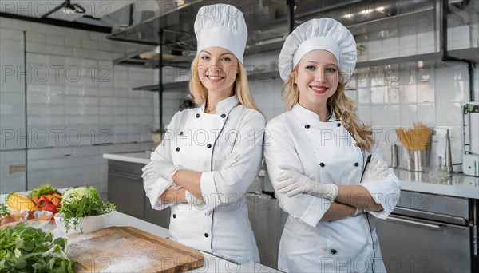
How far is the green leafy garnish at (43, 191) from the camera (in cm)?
190.4
